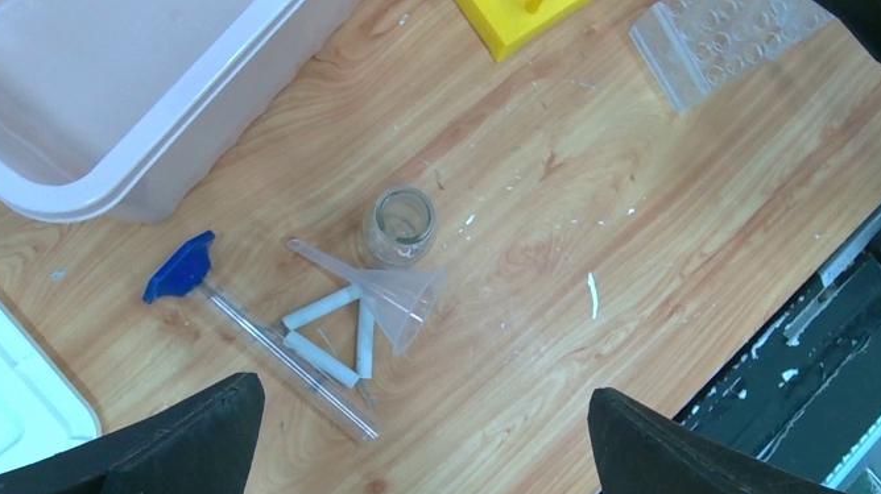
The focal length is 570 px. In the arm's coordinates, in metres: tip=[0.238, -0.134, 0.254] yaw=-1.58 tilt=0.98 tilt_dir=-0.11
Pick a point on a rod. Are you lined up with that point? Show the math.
Rod: at (292, 365)
Spot straight below the gripper: (371, 381)
Offset right in the image ≈ -0.052 m
Offset up in the image ≈ 0.010 m
Image right, in the arm's axes = (cos(yaw), sin(yaw)) = (cos(-1.58), sin(-1.58)) = (-0.009, -1.000)
Image up, in the arm's axes = (-sin(yaw), cos(yaw)) = (1.000, -0.009)
Move = offset right × image right + offset up × image up = -0.052 × (-0.009, -1.000) + 0.010 × (1.000, -0.009) = (0.010, 0.052) m
Target = tip + move = (0.238, -0.134) + (0.010, 0.052) = (0.248, -0.082) m
Length of the move = √(0.010² + 0.052²) = 0.053 m
Lined up (within 0.02 m)? 0.053 ≥ 0.02, so no
